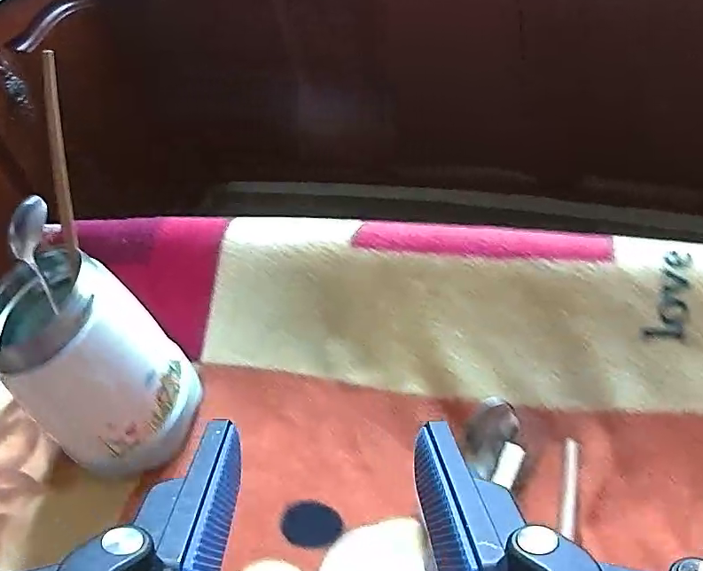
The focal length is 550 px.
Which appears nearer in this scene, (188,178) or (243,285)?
(243,285)

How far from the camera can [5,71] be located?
29.39 inches

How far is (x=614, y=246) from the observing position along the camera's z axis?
28.7 centimetres

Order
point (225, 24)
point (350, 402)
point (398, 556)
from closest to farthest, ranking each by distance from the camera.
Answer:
point (398, 556), point (350, 402), point (225, 24)

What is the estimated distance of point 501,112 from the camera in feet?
3.077

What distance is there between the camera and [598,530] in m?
0.235

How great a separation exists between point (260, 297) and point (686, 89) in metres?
0.806

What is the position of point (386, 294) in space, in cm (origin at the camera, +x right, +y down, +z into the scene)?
(2.1, 0.6, 32.7)

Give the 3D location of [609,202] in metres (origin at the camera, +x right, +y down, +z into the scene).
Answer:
(0.509, -0.164, 0.987)

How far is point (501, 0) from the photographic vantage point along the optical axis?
778 mm

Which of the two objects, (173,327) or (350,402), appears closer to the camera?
(350,402)

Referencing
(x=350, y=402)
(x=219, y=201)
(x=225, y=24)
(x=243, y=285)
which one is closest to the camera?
(x=350, y=402)

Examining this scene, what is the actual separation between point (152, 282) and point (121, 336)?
0.120 m

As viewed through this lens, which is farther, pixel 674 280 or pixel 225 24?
pixel 225 24

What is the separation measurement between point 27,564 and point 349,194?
1069mm

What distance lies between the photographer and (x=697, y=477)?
234mm

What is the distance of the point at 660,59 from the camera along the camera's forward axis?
0.736 m

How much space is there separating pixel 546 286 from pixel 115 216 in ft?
3.204

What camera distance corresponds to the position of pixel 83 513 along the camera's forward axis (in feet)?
0.994

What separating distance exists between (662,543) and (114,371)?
0.302m

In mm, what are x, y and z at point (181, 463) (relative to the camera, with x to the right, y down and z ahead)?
(-106, 112, 321)

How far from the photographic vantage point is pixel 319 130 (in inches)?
44.27

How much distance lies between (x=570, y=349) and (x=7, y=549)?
384 mm
